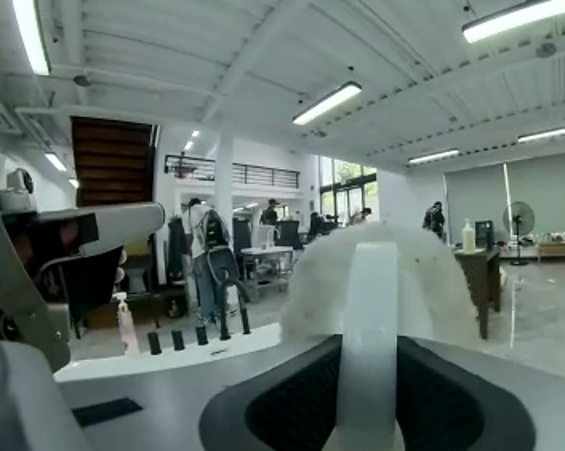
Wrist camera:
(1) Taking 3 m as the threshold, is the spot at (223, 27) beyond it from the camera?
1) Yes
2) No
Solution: 2) No
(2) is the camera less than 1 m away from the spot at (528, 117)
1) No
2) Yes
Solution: 1) No
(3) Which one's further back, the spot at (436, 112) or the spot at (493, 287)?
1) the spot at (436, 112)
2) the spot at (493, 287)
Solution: 1) the spot at (436, 112)
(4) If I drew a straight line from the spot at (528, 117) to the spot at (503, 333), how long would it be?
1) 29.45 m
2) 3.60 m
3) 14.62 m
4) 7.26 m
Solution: 2) 3.60 m
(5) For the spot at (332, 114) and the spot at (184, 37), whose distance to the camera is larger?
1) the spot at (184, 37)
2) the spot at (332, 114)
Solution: 2) the spot at (332, 114)
